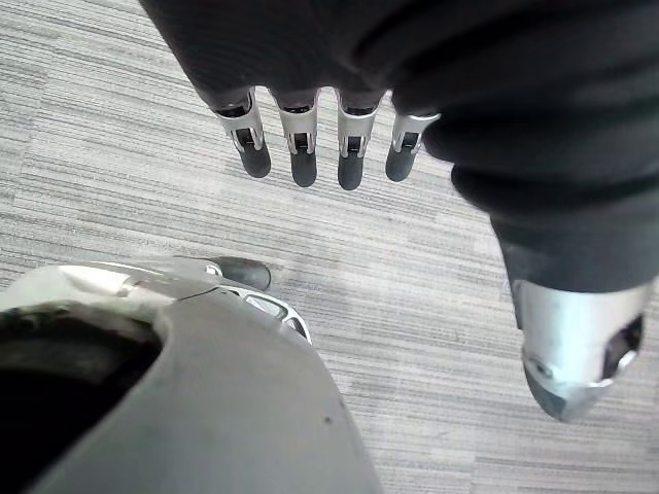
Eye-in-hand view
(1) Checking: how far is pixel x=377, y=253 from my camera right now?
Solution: 59.8 cm.
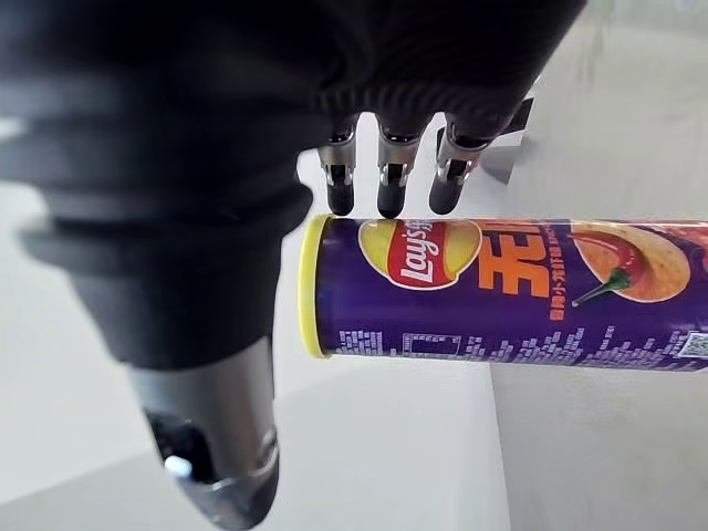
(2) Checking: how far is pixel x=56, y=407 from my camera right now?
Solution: 49.8 cm.
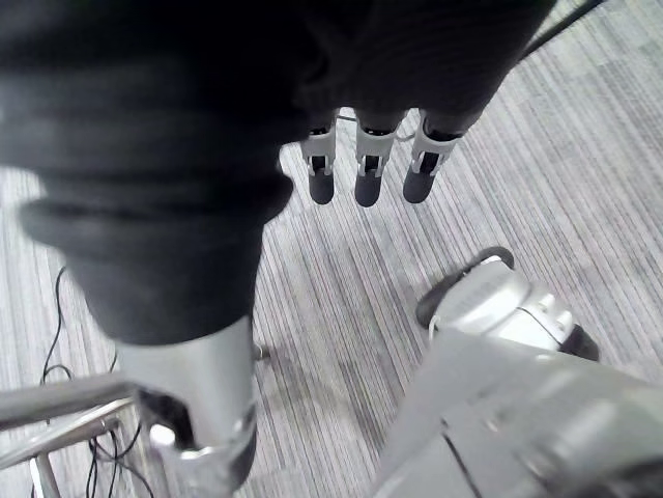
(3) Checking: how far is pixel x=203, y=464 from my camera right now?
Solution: 14.2 cm.
